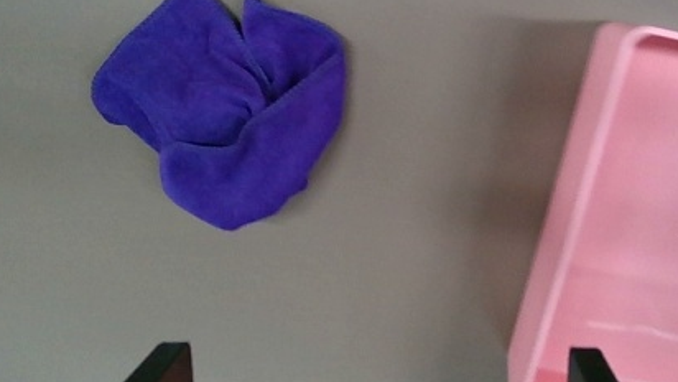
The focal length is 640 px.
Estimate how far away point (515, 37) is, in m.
0.471
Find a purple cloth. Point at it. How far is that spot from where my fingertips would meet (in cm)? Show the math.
Where the fingertips would meet: pixel (386, 359), depth ≈ 16.4 cm
Purple cloth: pixel (239, 107), depth ≈ 46.0 cm
Ahead = object depth − fingertip depth = 46.0 − 16.4 = 29.6 cm
Right of the fingertips ≈ -12.6 cm
Down from the fingertips ≈ -7.4 cm
Total distance = √(ahead² + right² + down²) = √(29.6² + (-12.6)² + (-7.4)²) = 33.0 cm
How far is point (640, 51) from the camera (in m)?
0.471
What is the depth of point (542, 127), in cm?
49.1
